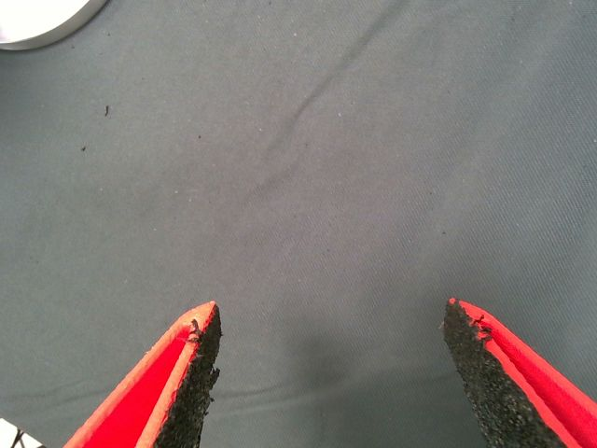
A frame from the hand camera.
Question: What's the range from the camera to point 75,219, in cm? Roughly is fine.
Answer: approximately 18 centimetres

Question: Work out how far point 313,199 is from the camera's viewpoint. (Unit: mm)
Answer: approximately 165 millimetres

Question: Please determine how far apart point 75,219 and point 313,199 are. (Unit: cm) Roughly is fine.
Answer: approximately 12 centimetres

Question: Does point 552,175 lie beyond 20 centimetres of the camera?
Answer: nope

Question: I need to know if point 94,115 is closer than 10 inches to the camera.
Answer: yep

